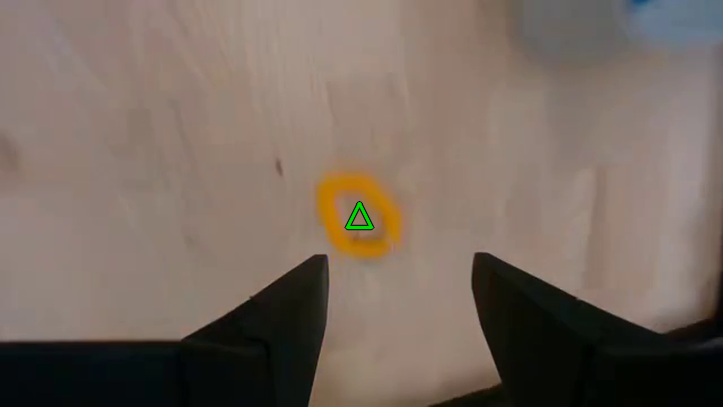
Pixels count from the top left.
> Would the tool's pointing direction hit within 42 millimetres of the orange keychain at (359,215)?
Yes.
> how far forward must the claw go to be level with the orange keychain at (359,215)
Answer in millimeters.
Approx. 110 millimetres.
